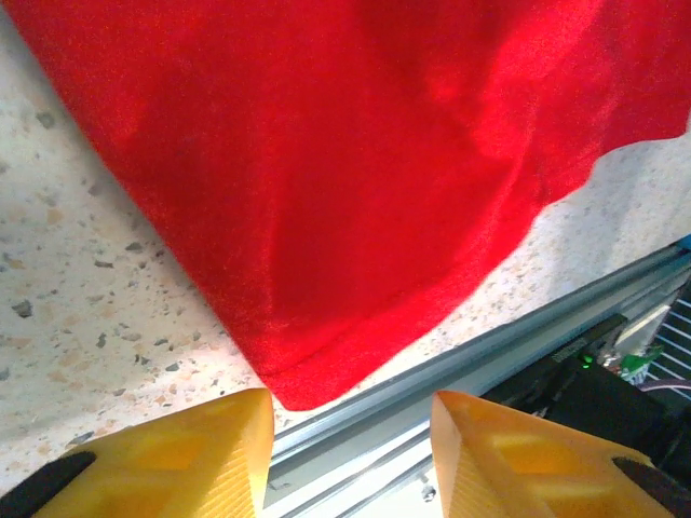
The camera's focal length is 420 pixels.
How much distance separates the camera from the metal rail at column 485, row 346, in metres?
0.256
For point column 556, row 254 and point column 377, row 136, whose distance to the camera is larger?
point column 556, row 254
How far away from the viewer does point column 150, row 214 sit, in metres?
0.076
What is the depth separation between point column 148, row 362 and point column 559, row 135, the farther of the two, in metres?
0.049
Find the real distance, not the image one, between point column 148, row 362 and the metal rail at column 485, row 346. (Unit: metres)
0.208
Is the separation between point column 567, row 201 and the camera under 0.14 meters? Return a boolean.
False
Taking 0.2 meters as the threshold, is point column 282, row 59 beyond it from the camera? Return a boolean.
False
